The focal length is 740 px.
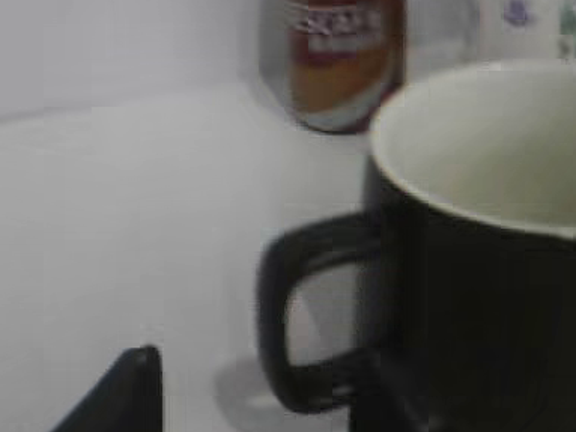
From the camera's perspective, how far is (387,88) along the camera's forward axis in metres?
0.34

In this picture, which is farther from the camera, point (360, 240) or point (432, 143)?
point (432, 143)

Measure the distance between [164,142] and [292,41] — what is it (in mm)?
80

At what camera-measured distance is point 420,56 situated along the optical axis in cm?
42.7

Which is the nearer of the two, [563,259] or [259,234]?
[563,259]

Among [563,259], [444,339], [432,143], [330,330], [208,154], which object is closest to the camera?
[563,259]

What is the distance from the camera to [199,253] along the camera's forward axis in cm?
28.5

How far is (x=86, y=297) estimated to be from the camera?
26.8cm

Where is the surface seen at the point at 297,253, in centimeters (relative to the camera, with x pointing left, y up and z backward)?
(-0.2, -0.9, -17.5)

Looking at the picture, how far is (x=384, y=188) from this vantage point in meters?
0.17

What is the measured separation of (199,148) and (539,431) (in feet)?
0.73

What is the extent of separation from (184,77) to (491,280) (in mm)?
288

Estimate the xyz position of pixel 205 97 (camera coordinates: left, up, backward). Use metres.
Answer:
(0.045, 0.065, -0.402)

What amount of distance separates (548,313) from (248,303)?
4.83 inches

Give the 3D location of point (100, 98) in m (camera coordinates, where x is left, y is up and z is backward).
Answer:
(0.105, 0.065, -0.405)

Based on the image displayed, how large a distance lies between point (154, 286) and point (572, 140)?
14.8cm

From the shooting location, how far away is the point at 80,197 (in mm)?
326

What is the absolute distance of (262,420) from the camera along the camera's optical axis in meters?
0.21

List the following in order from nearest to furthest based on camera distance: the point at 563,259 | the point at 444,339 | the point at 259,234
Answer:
1. the point at 563,259
2. the point at 444,339
3. the point at 259,234

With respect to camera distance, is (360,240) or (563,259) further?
(360,240)

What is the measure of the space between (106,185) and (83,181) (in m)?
0.01

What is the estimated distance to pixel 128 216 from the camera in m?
0.31

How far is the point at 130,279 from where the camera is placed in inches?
10.82
